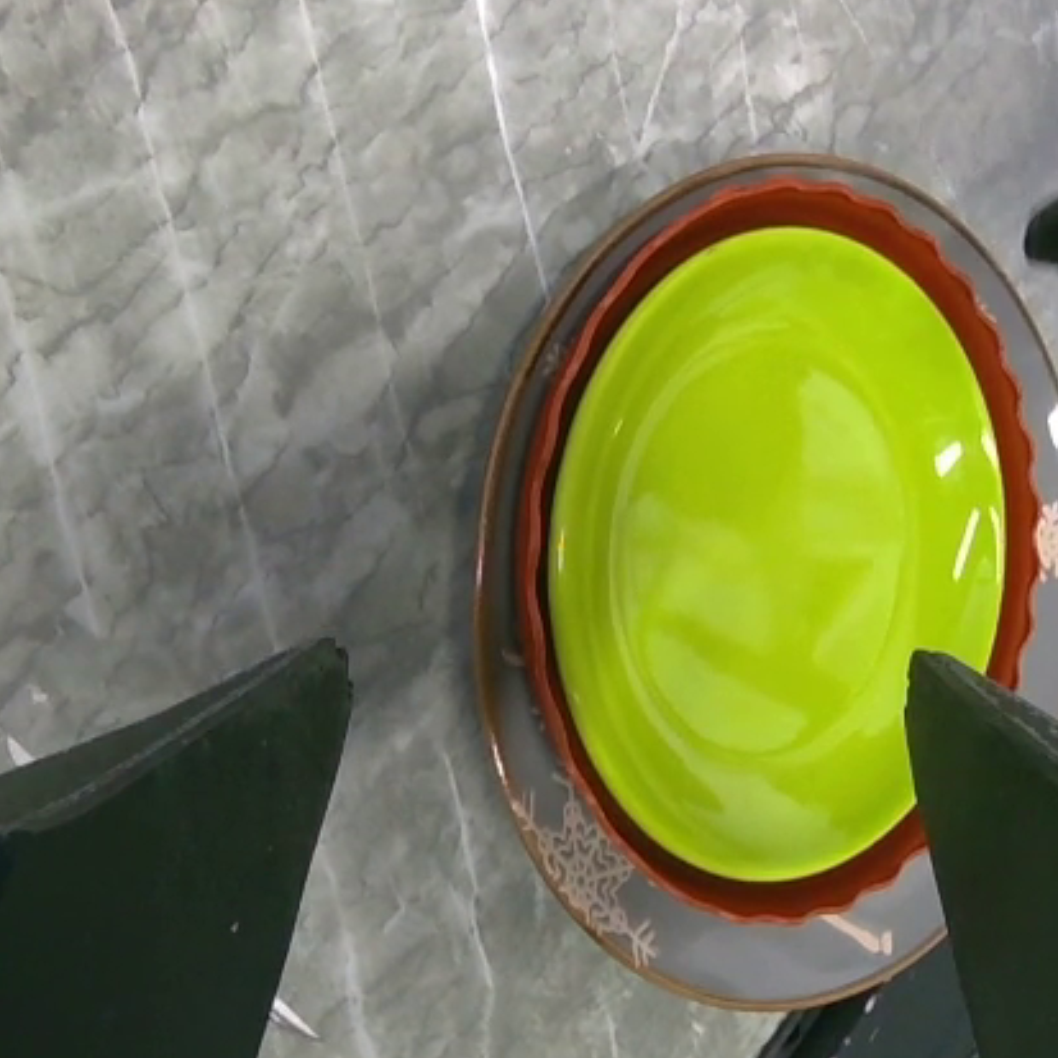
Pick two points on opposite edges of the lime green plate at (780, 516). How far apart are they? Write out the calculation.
True span ~ 14.7 cm
Edges: (776, 229), (776, 879)
Span in pixels = 879 - 229 = 650 px
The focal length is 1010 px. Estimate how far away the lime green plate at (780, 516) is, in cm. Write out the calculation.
Distance = focal length * true span / span in pixels = 1010 * 14.7 / 650 = 22.8 cm
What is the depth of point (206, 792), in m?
0.104
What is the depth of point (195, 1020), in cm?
10.3
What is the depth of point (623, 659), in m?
0.214
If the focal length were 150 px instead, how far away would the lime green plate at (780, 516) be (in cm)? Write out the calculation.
Distance = focal length * true span / span in pixels = 150 * 14.7 / 650 = 3.4 cm
